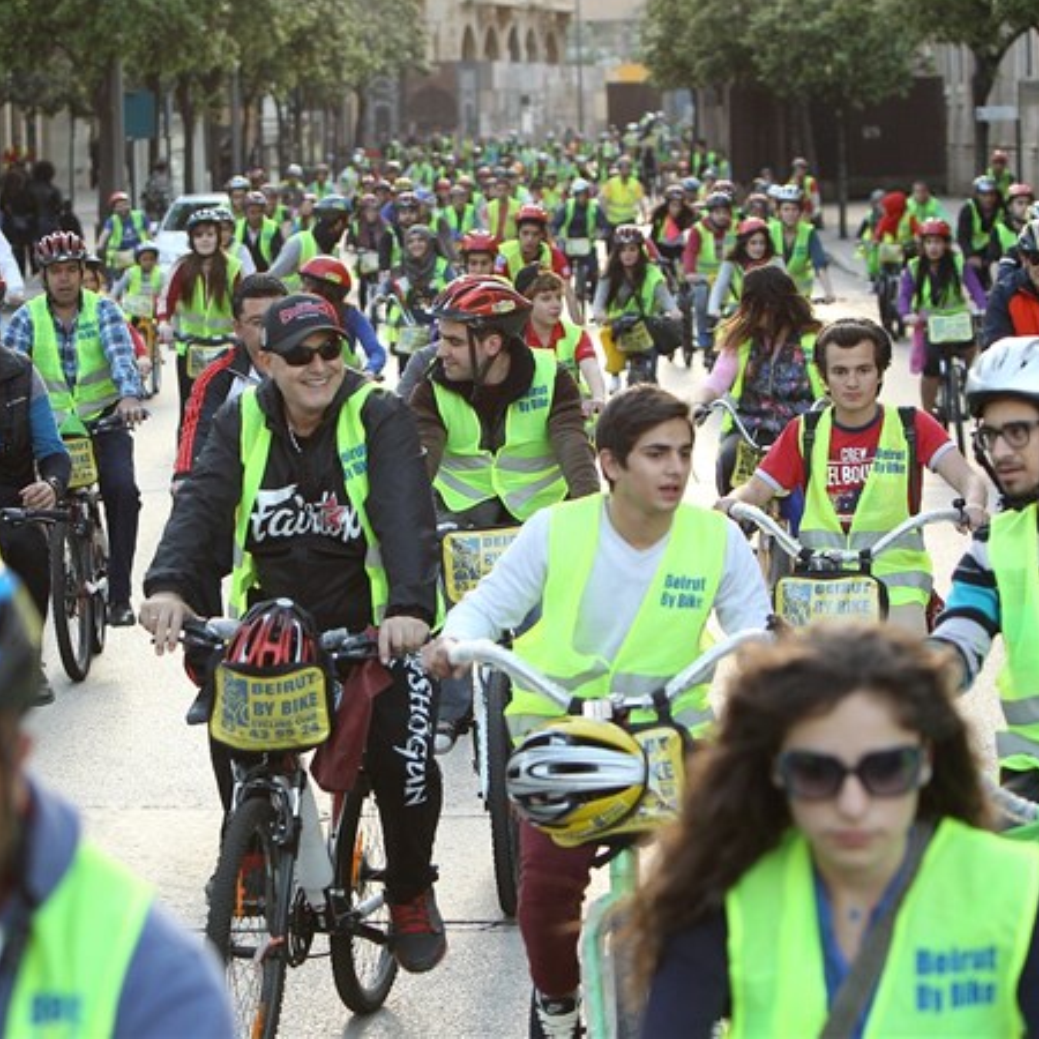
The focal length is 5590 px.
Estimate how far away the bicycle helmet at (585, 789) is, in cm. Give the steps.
Edge pixels: (505, 779), (647, 779)
Physical size ~ 22.2 cm
Apparent size = 647 - 505 = 142 px
Depth = focal length * physical size / apparent size = 5590 * 22.2 / 142 = 873.9 cm
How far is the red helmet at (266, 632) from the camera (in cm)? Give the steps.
Edge pixels: (223, 656), (322, 656)
Physical size ~ 20.4 cm
Apparent size = 322 - 223 = 99 px
Depth = focal length * physical size / apparent size = 5590 * 20.4 / 99 = 1151.9 cm
